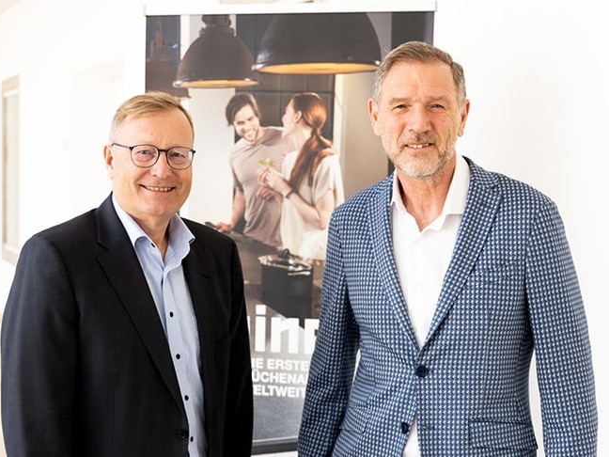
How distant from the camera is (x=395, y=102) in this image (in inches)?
73.0

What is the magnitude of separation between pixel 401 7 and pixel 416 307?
46.6 inches

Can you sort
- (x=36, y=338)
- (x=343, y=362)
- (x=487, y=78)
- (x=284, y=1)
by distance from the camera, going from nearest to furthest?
(x=36, y=338), (x=343, y=362), (x=487, y=78), (x=284, y=1)

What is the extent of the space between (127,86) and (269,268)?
2.24m

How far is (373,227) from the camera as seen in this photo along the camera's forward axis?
6.23ft

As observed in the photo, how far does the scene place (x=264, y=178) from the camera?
2.76 meters

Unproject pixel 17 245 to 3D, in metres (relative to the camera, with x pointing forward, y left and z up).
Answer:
(9.33, 3.16, -0.19)

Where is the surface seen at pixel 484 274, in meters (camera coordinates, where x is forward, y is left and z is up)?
(1.75, -0.37, -0.09)

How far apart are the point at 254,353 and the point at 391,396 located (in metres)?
1.05

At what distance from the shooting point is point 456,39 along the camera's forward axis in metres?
2.66

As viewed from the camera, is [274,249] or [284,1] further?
[284,1]

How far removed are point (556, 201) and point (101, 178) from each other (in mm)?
5461

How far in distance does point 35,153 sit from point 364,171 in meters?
6.44

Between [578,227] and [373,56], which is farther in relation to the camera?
[373,56]

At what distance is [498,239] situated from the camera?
5.76 ft

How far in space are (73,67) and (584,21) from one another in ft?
19.5

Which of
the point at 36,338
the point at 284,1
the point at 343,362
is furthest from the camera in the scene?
the point at 284,1

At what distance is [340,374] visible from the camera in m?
2.05

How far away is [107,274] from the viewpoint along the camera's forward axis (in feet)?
5.64

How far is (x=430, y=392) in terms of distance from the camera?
5.83 feet

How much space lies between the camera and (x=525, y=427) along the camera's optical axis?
1.79m

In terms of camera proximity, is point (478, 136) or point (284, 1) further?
point (284, 1)

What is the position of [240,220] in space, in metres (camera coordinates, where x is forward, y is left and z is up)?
(2.79, 0.21, 0.03)
